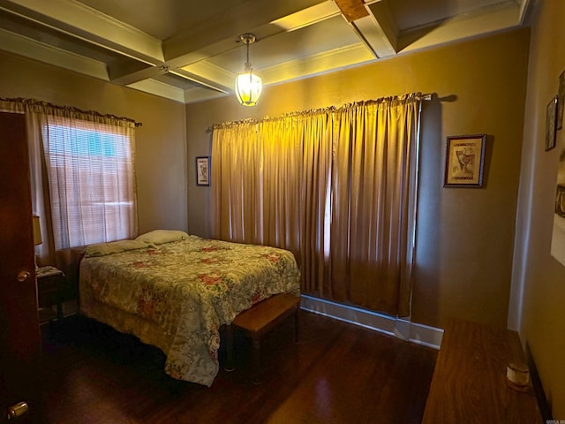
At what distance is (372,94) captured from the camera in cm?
280

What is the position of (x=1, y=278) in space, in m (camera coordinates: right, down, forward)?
(-1.13, 0.27, 1.16)

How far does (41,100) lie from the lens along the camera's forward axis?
2.83 metres

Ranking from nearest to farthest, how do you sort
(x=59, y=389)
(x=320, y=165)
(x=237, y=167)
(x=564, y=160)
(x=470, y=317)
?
(x=564, y=160), (x=59, y=389), (x=470, y=317), (x=320, y=165), (x=237, y=167)

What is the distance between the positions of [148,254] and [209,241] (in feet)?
2.66

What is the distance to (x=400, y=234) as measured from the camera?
264 centimetres

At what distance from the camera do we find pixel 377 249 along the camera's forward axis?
9.10 feet

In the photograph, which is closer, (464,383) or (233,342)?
(464,383)

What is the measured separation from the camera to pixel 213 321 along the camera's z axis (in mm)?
2039

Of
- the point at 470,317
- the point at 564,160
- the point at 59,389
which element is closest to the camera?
the point at 564,160

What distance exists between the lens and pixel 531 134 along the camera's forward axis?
2000 mm

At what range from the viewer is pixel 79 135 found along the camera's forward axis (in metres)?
3.07

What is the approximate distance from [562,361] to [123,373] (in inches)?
103

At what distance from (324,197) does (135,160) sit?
2427 mm

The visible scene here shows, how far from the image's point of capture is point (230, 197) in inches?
147

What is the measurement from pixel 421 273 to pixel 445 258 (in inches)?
9.8

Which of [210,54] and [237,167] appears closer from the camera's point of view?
[210,54]

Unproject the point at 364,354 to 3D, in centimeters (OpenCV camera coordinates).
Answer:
(71, 124, 250)

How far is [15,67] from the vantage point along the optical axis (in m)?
2.65

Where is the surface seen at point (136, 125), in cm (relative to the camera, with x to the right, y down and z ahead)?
(-183, -108, 362)

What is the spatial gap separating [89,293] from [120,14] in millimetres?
2449

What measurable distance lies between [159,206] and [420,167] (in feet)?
10.7
